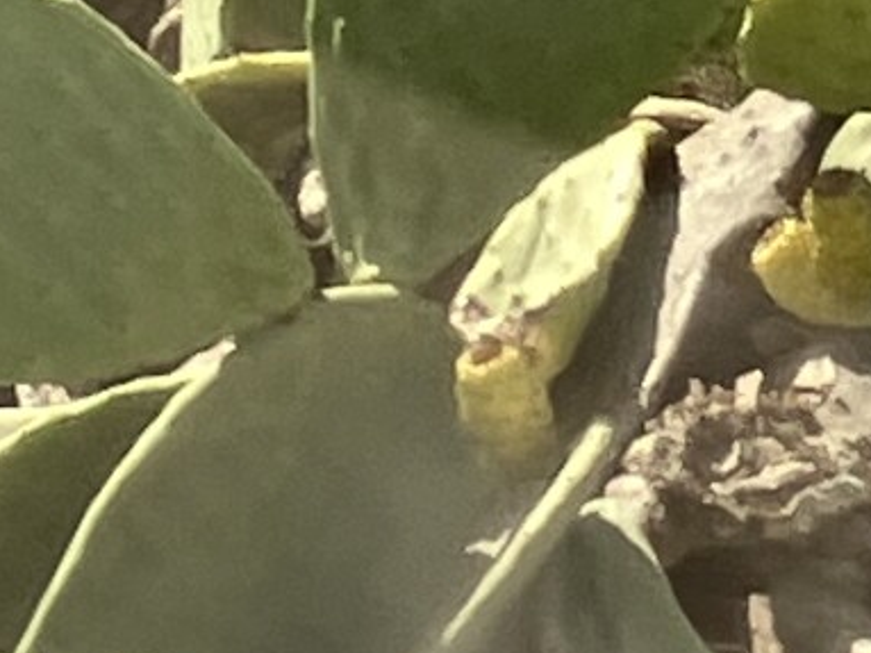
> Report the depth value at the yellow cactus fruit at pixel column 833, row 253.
~1.84 m
